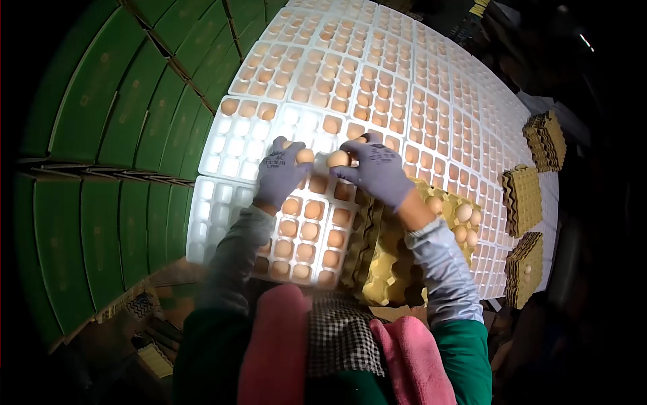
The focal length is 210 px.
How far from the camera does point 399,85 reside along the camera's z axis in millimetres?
611

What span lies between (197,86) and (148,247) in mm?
360

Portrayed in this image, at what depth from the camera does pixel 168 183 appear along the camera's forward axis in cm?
35.1

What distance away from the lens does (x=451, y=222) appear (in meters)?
0.41

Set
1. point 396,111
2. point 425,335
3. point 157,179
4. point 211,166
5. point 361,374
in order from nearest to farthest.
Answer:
point 361,374 < point 425,335 < point 157,179 < point 211,166 < point 396,111

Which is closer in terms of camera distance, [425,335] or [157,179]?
[425,335]

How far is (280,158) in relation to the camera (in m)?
0.38

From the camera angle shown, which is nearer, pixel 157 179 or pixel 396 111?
pixel 157 179

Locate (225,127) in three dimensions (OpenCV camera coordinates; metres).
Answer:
(-0.285, -0.230, 0.493)

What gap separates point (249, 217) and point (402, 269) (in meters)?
0.32

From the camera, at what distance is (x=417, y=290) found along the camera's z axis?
405 millimetres

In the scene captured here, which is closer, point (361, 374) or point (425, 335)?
point (361, 374)

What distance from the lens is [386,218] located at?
0.39 meters

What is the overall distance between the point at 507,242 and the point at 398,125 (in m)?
0.76

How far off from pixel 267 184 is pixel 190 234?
12.19 inches

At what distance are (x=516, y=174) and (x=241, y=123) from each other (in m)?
1.06

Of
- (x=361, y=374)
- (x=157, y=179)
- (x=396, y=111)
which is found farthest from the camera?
(x=396, y=111)

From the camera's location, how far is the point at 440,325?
24.6 centimetres

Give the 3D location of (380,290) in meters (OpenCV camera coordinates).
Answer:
(0.109, 0.165, 0.396)

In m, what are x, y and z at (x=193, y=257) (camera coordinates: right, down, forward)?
(-0.384, 0.133, 0.493)

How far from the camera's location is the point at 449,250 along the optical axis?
0.869ft

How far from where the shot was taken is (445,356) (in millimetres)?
200

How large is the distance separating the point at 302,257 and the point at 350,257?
0.445ft
